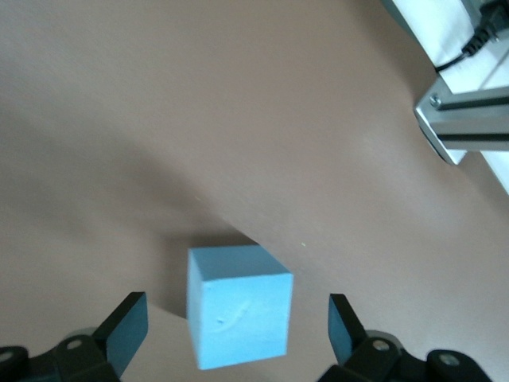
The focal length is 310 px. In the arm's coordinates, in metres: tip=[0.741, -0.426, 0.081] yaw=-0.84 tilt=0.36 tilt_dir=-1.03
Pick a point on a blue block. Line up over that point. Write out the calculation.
Blue block: at (239, 286)
Where the gripper would land: (224, 289)
Offset right in the picture ~ 0.010 m
Offset up in the picture ~ 0.001 m
Picture right, in the arm's axes = (cos(yaw), sin(yaw)) = (cos(-0.84), sin(-0.84)) = (0.667, -0.745)
Picture up, in the arm's axes = (-sin(yaw), cos(yaw)) = (0.745, 0.667)
Move = offset right * picture right + offset up * picture up = 0.010 * (0.667, -0.745) + 0.001 * (0.745, 0.667) = (0.007, -0.007) m
Target = tip + move = (0.741, -0.426) + (0.007, -0.007) = (0.748, -0.433) m
Length of the move = sqrt(0.007**2 + (-0.007)**2) = 0.010 m
Lined up to begin with (within 0.02 m)? 0.010 < 0.02, so yes
